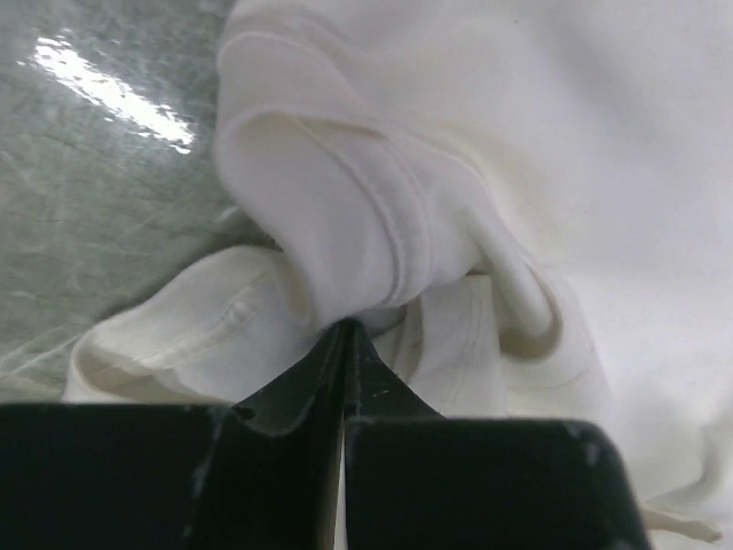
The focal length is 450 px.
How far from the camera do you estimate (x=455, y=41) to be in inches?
4.38

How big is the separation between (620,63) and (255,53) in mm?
97

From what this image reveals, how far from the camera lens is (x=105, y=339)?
135 millimetres

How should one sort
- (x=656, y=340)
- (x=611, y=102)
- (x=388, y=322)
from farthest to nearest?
(x=656, y=340) → (x=388, y=322) → (x=611, y=102)

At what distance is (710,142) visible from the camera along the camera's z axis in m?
0.14

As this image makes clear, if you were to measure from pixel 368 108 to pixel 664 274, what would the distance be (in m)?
0.13

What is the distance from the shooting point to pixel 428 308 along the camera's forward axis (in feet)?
0.49

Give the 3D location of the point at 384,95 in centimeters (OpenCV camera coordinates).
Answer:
(0.5, -4.7, 11.6)

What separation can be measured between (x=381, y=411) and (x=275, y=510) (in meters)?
0.03

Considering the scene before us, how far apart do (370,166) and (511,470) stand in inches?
3.97

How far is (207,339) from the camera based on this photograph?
0.14m

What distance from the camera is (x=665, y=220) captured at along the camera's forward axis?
6.04 inches

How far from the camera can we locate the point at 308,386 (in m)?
0.09

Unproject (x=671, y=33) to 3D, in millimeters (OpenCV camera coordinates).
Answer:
(82, -66, 119)

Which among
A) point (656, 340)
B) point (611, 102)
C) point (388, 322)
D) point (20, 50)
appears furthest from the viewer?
point (656, 340)

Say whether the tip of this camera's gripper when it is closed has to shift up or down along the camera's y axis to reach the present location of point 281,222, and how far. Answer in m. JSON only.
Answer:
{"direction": "up", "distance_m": 0.033}

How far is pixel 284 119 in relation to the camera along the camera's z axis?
111 mm

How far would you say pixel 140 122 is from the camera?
10.7cm

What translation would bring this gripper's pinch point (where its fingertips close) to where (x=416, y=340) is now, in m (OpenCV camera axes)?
(0.024, 0.004, 0.007)

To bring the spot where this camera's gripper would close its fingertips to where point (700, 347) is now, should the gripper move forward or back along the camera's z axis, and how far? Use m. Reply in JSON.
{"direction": "forward", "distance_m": 0.041}

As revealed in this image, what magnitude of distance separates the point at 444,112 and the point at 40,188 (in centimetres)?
10.6

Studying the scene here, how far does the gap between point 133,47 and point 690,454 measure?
29.3 cm

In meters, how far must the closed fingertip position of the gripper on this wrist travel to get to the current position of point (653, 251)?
0.11

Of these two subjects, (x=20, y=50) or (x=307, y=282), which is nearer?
(x=20, y=50)

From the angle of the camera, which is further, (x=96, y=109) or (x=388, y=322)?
(x=388, y=322)

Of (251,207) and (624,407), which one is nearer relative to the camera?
(251,207)

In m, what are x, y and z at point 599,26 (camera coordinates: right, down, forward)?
(0.061, -0.065, 0.115)
